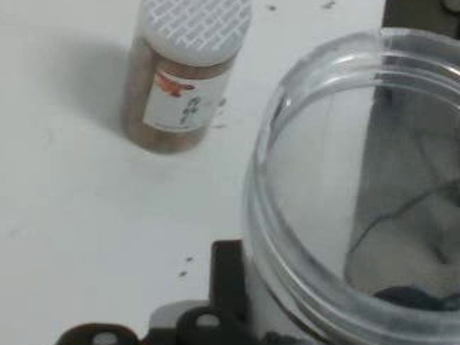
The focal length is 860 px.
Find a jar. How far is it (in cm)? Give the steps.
Position in the image: (196, 7)
Edge pixels: (133, 46), (230, 67)
Span in pixels = √((230 − 133)² + (67 − 46)²) = 99 px
Actual span ≈ 5.8 cm
Depth = focal length × actual span / span in pixels = 860 × 5.8 / 99 = 50.4 cm
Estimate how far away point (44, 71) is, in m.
0.578
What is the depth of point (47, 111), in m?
0.564
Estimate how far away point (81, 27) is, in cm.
60.0
